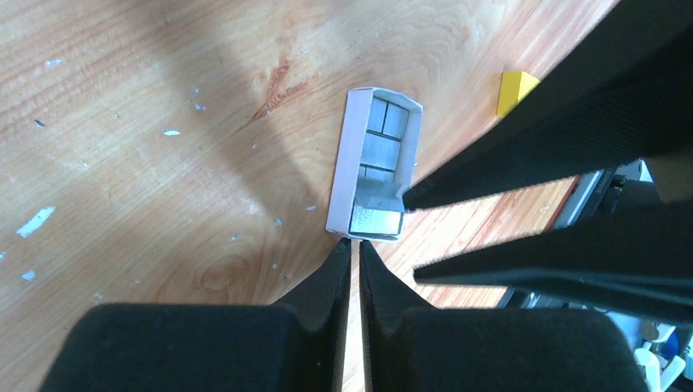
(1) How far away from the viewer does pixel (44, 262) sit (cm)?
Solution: 9.1
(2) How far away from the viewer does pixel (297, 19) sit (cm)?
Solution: 12.3
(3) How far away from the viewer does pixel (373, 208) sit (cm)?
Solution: 14.3
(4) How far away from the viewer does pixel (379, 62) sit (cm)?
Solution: 14.9
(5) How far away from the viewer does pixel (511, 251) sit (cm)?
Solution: 8.7
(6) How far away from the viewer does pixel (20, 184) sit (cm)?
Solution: 8.6
